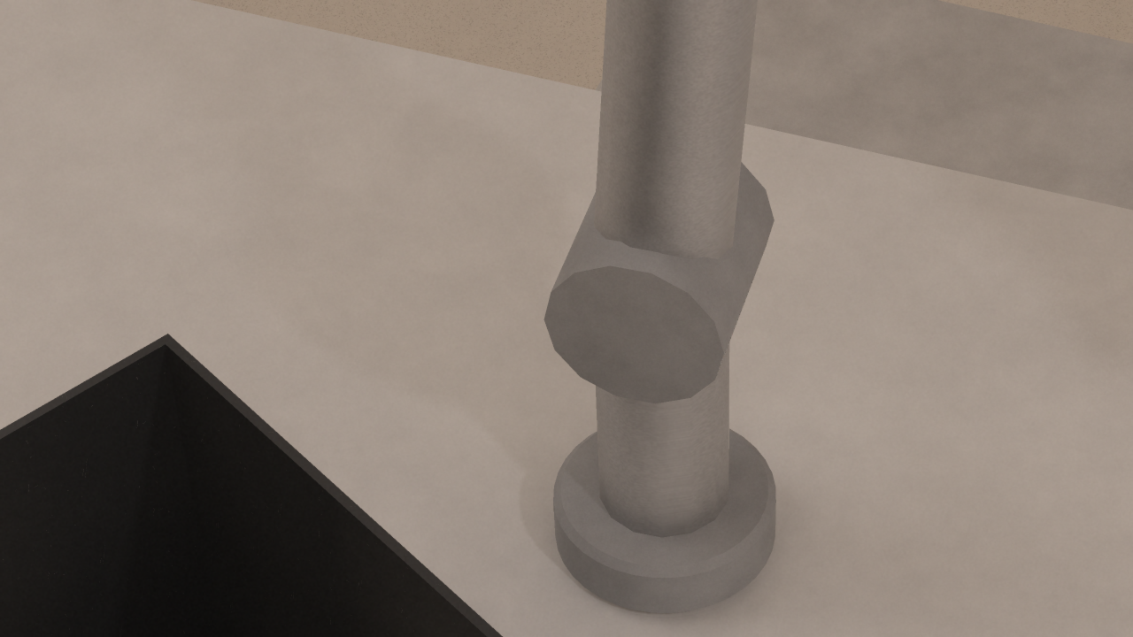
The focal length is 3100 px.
How far from the spot at (240, 605) is the spot at (714, 402) in m? Use a full sentence.
The 3D distance between the spot at (714, 402) and the spot at (240, 605) comes to 0.25 meters.
For the log: distance between the spot at (836, 504) and the spot at (487, 454) in m? Use a full sentence.
From the spot at (836, 504) to the spot at (487, 454) it is 0.19 meters.
i need the depth for the spot at (232, 380)
Give it in m. Use a full sentence.
The spot at (232, 380) appears at a camera distance of 1.70 meters.
what depth is the spot at (662, 429) at
Give it in m. Use a full sentence.
In camera coordinates, the spot at (662, 429) has a depth of 1.51 meters.
